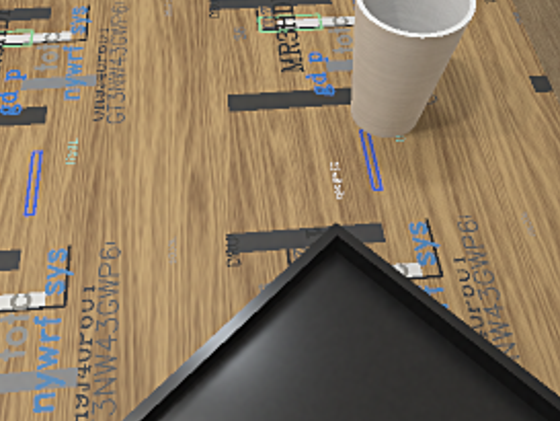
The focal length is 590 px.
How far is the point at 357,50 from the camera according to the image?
36.0 cm

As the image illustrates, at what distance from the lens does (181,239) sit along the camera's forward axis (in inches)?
13.98

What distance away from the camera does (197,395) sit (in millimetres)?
299

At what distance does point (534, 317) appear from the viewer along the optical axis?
334mm

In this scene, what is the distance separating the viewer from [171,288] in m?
0.336

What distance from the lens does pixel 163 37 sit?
45.2 cm

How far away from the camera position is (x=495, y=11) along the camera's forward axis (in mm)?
480

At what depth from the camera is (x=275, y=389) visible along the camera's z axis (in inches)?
11.91

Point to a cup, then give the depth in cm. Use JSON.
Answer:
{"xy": [403, 58], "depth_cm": 33.8}
